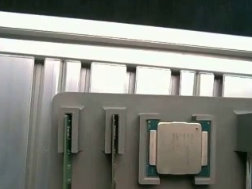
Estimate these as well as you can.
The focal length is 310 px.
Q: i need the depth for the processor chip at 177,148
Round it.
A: 25 cm
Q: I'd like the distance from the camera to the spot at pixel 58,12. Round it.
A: 114 cm
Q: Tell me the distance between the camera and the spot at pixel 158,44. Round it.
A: 28 cm
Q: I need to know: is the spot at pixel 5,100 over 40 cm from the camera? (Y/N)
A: N
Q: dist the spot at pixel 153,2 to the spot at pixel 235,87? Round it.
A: 95 cm
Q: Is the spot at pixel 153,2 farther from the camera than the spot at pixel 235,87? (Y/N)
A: Y
